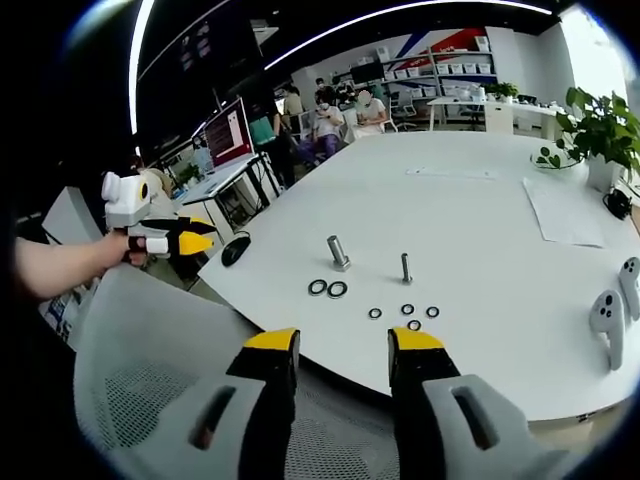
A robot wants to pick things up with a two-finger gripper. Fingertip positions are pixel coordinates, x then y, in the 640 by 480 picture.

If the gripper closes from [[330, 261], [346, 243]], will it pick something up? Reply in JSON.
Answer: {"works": true}

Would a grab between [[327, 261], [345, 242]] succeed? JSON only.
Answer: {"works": true}

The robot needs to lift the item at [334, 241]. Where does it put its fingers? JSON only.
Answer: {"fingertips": [[327, 256], [348, 248]]}

